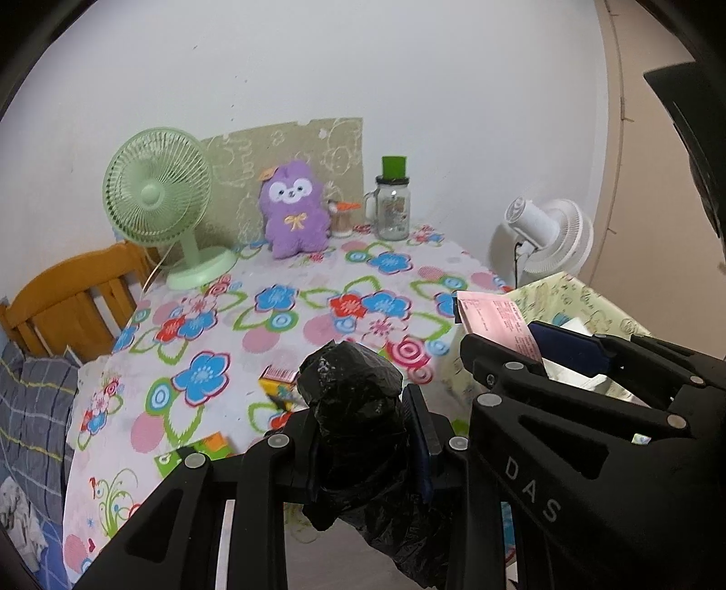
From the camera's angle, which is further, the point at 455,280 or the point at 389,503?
the point at 455,280

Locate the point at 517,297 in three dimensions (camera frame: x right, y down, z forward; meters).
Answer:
(0.156, -0.021, 0.257)

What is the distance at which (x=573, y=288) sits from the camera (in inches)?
10.57

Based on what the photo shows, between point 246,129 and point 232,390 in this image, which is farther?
point 246,129

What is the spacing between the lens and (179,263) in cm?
52.8

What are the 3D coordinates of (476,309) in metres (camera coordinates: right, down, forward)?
(0.063, -0.005, 0.151)

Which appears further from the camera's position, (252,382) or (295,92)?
(295,92)

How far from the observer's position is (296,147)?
1.786ft

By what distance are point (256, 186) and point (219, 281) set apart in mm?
251

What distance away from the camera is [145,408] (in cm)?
25.3

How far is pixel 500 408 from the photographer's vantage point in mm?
64

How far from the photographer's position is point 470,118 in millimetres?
586

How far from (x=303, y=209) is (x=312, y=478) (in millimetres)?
540

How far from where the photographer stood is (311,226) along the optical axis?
0.536 metres

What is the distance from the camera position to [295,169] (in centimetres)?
54.5

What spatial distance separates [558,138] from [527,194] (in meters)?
0.274

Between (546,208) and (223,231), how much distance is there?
92.7 cm

